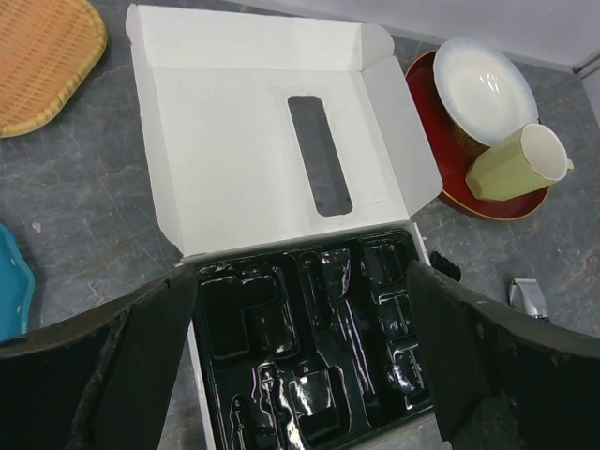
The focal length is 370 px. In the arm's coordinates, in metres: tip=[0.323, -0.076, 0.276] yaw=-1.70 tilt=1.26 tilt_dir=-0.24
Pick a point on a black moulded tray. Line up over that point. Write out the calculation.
Black moulded tray: pixel (309, 346)
Spot straight below the gripper: (227, 324)
Offset right in the image ≈ 0.081 m
Offset up in the image ≈ -0.019 m
Image right, in the arm's axes = (cos(yaw), sin(yaw)) = (cos(-1.70), sin(-1.70)) = (-0.129, -0.992)
Image up, in the arm's axes = (-sin(yaw), cos(yaw)) = (0.992, -0.129)
Move = offset right × image right + offset up × image up = 0.081 × (-0.129, -0.992) + (-0.019) × (0.992, -0.129) = (-0.029, -0.078) m
Goal = tip + move = (0.323, -0.076) + (-0.029, -0.078) = (0.294, -0.154) m
Distance to move = √((-0.029)² + (-0.078)²) = 0.083 m
Lined up before moving (within 0.02 m)? 0.083 ≥ 0.02, so no
